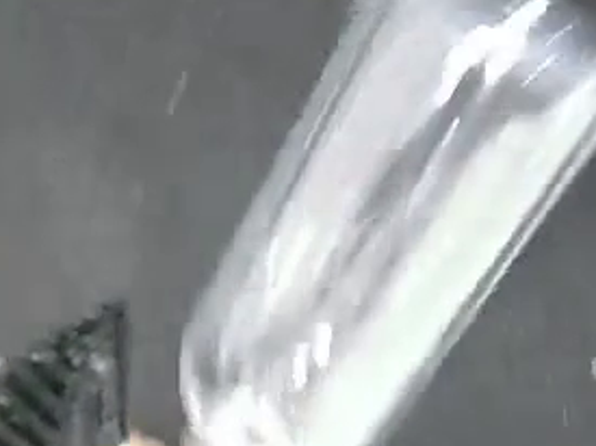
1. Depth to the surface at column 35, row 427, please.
10.2 cm.
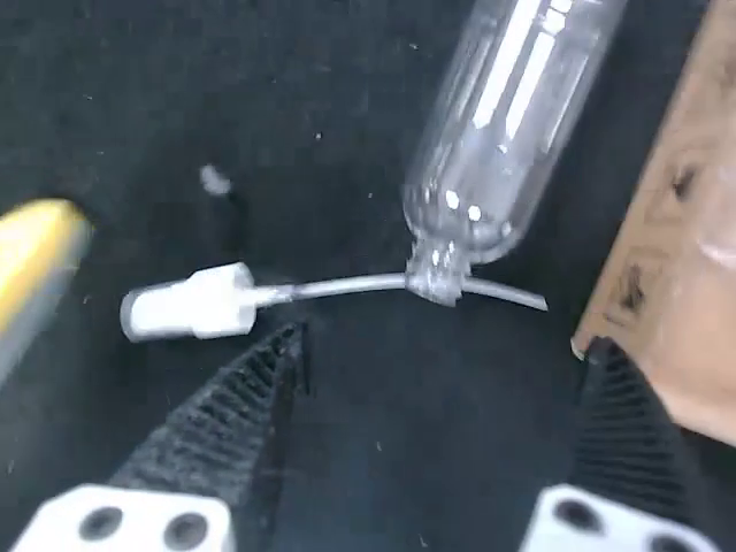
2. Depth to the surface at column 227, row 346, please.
18.8 cm.
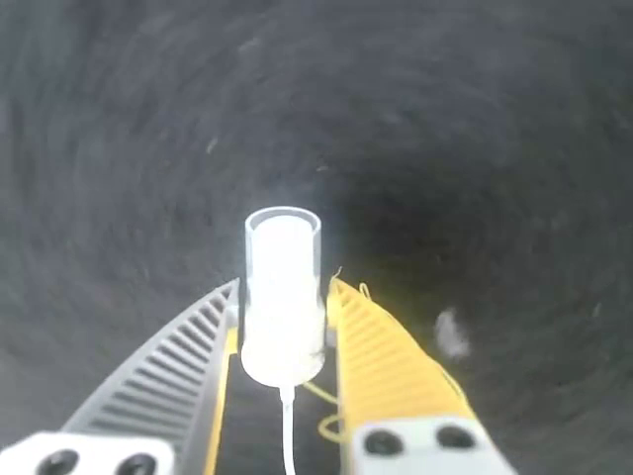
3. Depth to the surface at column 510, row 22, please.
8.2 cm.
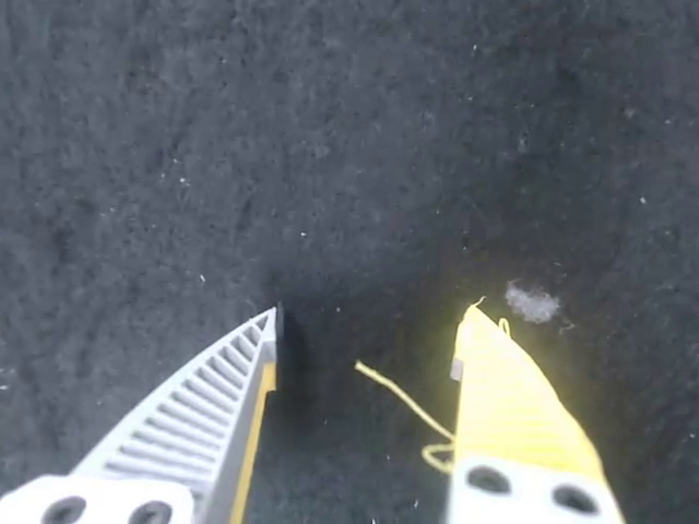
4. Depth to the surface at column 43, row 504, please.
6.6 cm.
